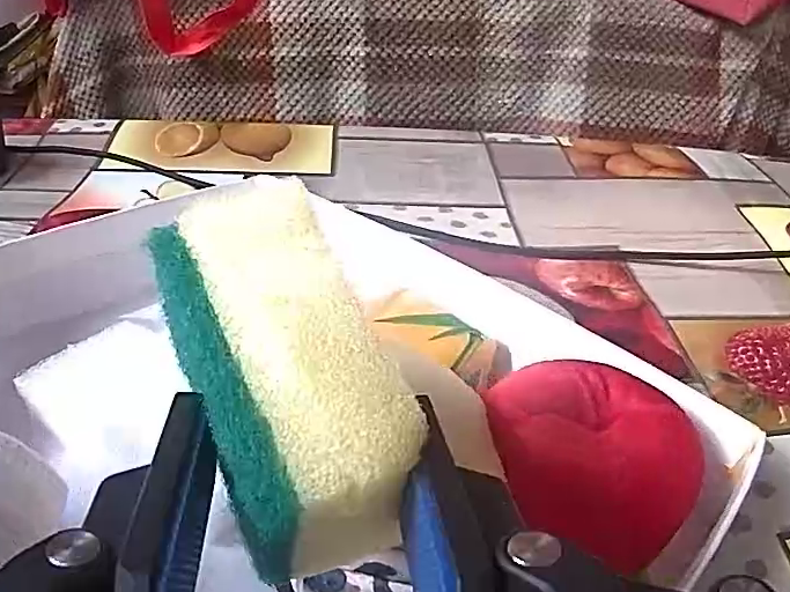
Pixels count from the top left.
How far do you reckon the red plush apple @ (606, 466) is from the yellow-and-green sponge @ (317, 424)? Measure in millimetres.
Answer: Approx. 101 millimetres
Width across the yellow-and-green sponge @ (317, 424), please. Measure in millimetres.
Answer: Approx. 28 millimetres
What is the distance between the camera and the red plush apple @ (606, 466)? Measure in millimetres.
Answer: Approx. 159 millimetres
